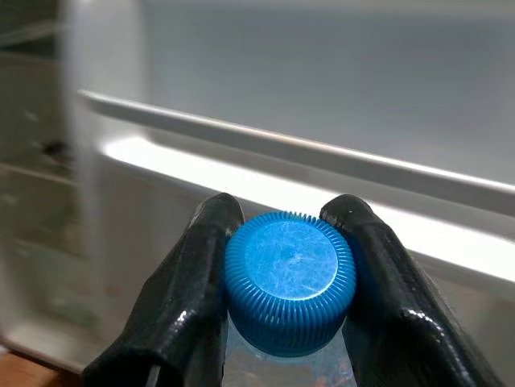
To grasp the cap located at x=290, y=279, what opening width is needed? Tell me briefly. Answer: My estimate is 27 millimeters.
How far off is the cap located at x=290, y=279 from whoever took this picture? Tell me briefly. Answer: Looks like 67 millimeters.
